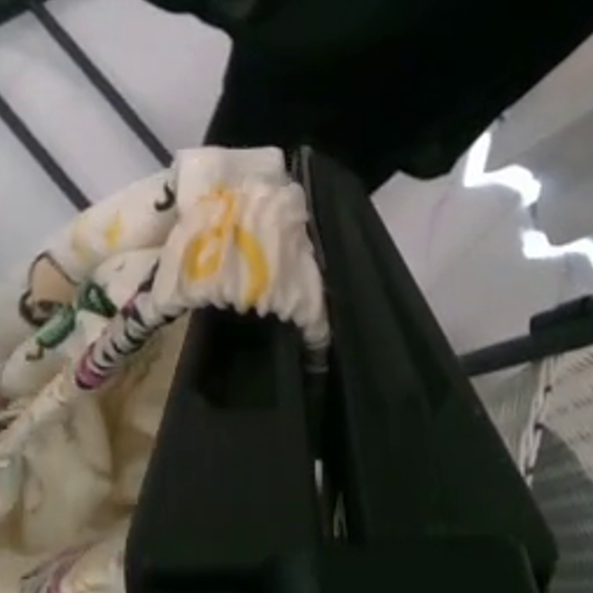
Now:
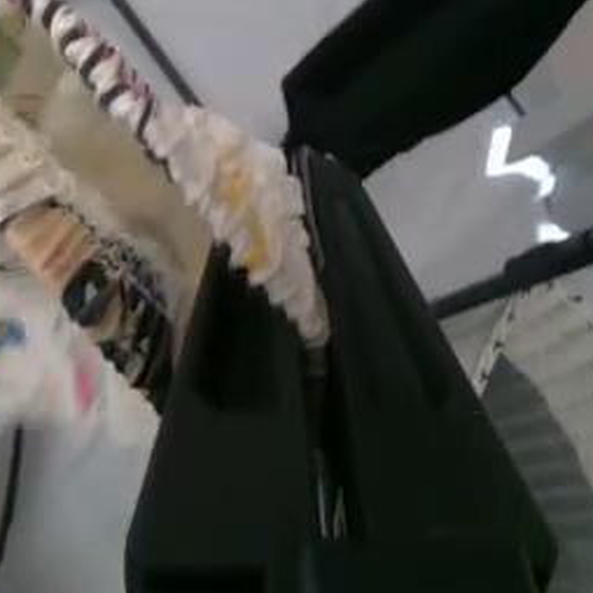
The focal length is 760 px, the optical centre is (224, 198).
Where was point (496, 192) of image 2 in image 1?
[479, 206]
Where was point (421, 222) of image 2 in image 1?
[406, 249]
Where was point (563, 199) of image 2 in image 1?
[550, 212]
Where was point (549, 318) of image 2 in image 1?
[579, 372]
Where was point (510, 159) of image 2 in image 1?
[489, 169]
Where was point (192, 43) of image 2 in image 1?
[142, 72]
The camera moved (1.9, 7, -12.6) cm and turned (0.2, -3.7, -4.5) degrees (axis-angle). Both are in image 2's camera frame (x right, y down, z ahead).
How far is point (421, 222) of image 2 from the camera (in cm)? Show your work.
Match in image 1: (406, 249)
Lens distortion: small
Corrected for the turn = (406, 249) rotated by (-0.2, 3.7, 4.5) degrees = (454, 269)
Disparity in y = 269 - 222 = 47 px
Pixels from centre = 269 - 198 = 71 px
Depth = (focal length * move down - pixels from centre * move ahead) / disparity = (760 * 7 - 71 * (-12.6)) / 47 = (5320 - (-894.6)) / 47 = 6214.6 / 47 = 132.2 cm
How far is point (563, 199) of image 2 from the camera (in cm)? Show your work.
Match in image 1: (550, 212)
Lens distortion: small
Corrected for the turn = (550, 212) rotated by (-0.2, 3.7, 4.5) degrees = (608, 243)
Disparity in x = 608 - 563 = 45 px
Pixels from centre = 608 - 224 = 384 px
Depth = (focal length * move right - pixels from centre * move ahead) / disparity = (760 * 1.9 - 384 * (-12.6)) / 45 = (1444 - (-4838.4)) / 45 = 6282.4 / 45 = 139.6 cm
